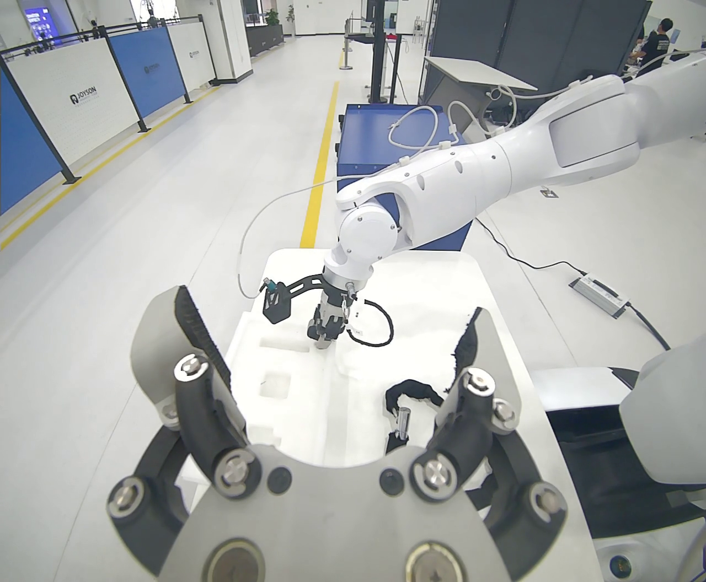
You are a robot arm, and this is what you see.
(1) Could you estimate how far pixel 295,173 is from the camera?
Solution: 2442 millimetres
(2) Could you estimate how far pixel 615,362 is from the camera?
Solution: 1175 millimetres
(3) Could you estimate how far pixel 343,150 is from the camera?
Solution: 757 millimetres
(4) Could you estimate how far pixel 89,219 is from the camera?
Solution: 2041 millimetres
